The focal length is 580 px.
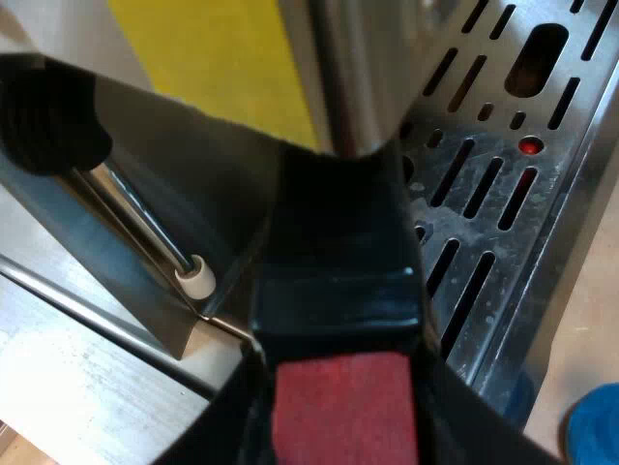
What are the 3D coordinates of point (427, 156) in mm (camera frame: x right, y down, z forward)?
(53, -44, 282)

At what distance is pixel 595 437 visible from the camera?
0.788 ft

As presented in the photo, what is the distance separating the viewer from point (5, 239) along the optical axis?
1.008 feet

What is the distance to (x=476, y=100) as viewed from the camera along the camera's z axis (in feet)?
0.967

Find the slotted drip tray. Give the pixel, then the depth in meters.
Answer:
(493, 194), 0.264 meters

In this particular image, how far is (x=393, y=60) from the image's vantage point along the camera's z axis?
0.063 metres

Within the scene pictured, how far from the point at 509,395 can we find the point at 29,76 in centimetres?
18.7

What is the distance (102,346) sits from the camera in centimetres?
26.3

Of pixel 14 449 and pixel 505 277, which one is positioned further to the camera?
pixel 14 449

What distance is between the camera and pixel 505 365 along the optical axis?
0.224m

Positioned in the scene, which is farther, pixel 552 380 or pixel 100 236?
pixel 552 380

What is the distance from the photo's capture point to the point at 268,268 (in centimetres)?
8.9

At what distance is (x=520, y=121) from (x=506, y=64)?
3.8 centimetres

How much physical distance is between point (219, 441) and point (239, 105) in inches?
1.75

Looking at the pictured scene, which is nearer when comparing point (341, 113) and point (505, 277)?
point (341, 113)

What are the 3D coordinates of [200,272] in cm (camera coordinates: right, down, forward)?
(-4.5, 1.0, 22.5)

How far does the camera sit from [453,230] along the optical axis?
0.257 m

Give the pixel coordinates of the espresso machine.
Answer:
(358, 68)

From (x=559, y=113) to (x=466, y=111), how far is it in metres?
0.043
